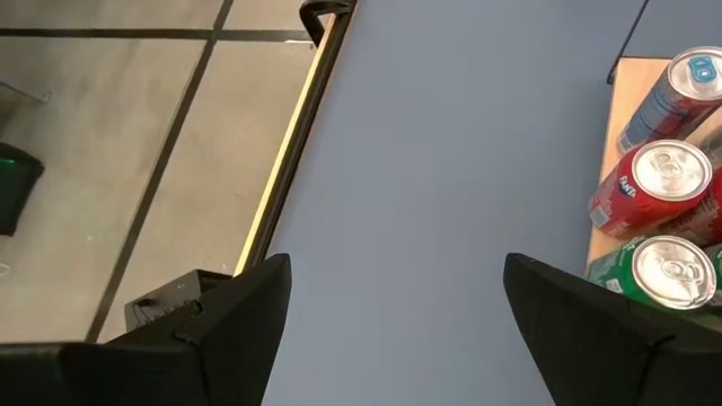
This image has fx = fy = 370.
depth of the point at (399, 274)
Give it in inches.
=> That's 20.0 in.
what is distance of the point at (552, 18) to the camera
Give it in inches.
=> It's 22.3 in away.
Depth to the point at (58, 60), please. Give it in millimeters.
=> 2318 mm from the camera.
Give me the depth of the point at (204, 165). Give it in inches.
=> Depth: 67.4 in.
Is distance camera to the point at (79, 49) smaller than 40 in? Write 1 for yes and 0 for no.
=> 0
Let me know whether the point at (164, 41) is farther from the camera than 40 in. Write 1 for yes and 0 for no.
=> 1
